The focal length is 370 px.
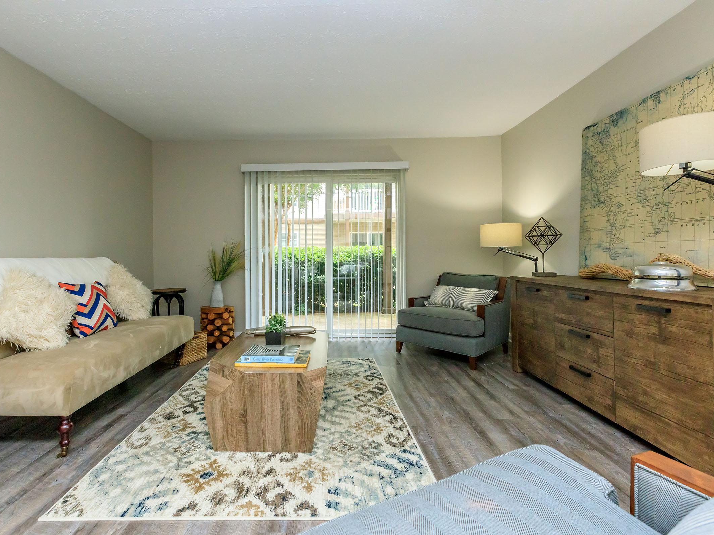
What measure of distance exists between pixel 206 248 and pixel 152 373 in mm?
1888

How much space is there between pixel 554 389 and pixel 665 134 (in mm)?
1896

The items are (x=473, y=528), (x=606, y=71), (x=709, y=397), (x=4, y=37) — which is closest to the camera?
(x=473, y=528)

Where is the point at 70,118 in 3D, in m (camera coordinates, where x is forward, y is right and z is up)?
(3.26, -2.55, 1.33)

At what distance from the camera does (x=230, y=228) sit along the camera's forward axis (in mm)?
4753

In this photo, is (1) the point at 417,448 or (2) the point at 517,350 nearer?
(1) the point at 417,448

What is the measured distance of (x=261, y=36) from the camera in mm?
2502

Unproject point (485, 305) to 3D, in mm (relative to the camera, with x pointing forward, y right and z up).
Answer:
(3505, 1197, -356)

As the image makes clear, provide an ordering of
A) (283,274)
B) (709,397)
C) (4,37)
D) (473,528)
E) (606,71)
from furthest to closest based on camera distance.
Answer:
(283,274) → (606,71) → (4,37) → (709,397) → (473,528)

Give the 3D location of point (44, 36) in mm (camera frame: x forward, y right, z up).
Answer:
(2437, -2093, 1548)

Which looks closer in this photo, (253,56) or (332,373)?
(253,56)

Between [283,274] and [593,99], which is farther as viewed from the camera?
[283,274]

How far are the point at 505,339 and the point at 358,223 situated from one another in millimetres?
2176

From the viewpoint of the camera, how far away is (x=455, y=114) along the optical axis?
13.0ft

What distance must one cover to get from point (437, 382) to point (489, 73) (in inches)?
102

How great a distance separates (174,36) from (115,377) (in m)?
2.25

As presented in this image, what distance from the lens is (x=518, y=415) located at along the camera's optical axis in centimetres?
239

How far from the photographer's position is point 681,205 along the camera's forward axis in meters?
2.32

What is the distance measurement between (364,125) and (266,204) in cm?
155

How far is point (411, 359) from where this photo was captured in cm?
373

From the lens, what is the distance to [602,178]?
2989 millimetres

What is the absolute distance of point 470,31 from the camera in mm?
2502

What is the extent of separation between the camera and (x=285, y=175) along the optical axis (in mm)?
4703
